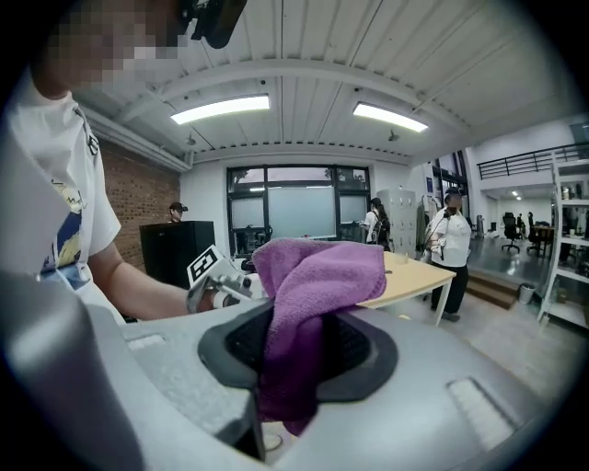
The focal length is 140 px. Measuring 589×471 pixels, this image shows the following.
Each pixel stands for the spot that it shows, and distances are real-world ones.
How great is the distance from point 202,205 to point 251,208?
1066 mm

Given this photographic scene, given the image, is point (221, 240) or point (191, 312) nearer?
point (191, 312)

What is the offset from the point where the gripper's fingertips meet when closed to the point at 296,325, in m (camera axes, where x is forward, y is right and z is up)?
(-0.033, 0.005, -0.002)

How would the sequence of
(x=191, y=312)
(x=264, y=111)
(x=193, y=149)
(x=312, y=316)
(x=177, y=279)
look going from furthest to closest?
(x=193, y=149) → (x=264, y=111) → (x=177, y=279) → (x=191, y=312) → (x=312, y=316)

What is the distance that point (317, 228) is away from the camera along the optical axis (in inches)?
126.55

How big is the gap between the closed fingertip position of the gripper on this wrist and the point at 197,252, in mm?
847

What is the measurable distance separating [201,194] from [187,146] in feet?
3.391

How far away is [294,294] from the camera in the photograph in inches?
3.14

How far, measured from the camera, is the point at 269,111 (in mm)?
1601

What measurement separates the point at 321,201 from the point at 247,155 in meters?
1.903

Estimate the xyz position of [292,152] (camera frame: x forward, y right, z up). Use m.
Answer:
(2.623, -0.168, 1.648)

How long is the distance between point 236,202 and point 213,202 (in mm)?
507

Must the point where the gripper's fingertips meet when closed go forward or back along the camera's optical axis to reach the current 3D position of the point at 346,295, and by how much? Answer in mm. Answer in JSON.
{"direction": "back", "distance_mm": 27}

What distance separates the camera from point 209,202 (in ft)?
8.574

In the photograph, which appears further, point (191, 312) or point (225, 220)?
point (225, 220)

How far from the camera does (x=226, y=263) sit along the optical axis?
0.688 ft

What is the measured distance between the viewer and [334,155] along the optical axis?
2.726m

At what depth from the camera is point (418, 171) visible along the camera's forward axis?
304.2cm

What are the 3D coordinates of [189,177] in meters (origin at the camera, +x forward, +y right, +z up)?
(2.499, -2.467, 1.238)

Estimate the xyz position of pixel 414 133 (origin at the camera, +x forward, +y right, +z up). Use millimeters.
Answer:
(1880, 2179, 1894)

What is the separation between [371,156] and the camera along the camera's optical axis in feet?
9.255

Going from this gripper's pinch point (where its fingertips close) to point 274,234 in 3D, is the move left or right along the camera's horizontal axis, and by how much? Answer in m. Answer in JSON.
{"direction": "left", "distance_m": 0.570}

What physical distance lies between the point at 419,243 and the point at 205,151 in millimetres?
5346

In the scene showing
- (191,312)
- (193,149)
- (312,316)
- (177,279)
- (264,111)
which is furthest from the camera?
(193,149)

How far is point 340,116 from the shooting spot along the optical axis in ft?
5.748

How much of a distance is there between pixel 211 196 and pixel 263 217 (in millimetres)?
1225

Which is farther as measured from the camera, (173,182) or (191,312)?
(173,182)
